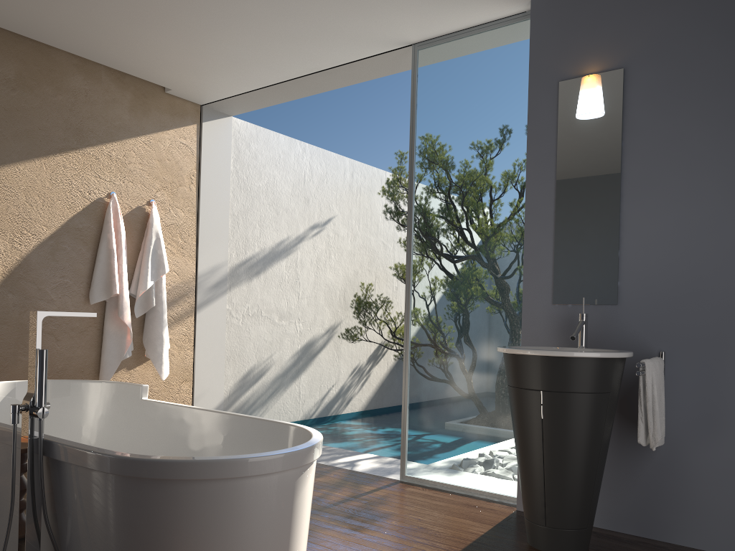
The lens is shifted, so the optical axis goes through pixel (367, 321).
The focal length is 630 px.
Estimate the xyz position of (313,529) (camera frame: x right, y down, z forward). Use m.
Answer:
(-0.28, 1.08, 3.28)

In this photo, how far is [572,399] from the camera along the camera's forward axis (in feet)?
9.53

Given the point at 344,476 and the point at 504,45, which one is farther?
the point at 344,476

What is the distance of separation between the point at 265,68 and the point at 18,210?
6.82 feet

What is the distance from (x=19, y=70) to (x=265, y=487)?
13.0 feet

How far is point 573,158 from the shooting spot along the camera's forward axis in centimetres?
355

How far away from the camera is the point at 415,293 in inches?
170

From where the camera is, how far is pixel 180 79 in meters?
5.13

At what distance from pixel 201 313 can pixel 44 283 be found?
56.2 inches

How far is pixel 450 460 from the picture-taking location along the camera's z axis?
414cm

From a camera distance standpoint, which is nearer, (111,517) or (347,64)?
(111,517)

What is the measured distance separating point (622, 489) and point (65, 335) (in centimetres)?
398

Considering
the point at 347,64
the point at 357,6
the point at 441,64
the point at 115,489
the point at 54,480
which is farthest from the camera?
the point at 347,64

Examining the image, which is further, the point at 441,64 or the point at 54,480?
the point at 441,64

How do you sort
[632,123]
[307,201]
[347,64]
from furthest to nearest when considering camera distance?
[307,201], [347,64], [632,123]

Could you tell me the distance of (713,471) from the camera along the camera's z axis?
3.12 metres

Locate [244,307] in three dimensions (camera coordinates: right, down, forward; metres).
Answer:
(-1.20, -0.14, 6.20)

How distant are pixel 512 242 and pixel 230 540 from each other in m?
2.58

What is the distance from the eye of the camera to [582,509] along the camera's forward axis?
2.99 metres

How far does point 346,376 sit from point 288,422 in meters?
4.77

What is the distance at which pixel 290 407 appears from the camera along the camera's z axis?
6741mm

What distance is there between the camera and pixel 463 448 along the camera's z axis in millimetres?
4081

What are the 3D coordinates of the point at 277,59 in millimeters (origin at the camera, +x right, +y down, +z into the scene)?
(-662, -1930, 4668)
